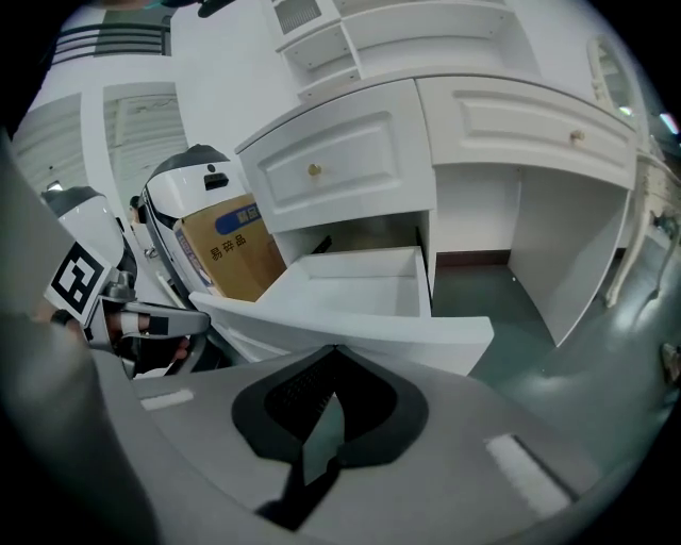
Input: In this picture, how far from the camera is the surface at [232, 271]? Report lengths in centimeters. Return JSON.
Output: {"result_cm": 52.7}
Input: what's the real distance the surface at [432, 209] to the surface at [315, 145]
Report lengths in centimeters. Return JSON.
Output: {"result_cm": 22.8}
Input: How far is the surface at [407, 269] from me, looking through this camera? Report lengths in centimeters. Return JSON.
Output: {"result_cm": 37.6}
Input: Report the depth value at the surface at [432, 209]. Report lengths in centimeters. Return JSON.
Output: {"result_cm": 23.6}
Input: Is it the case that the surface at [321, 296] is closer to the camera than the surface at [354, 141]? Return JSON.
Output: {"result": false}
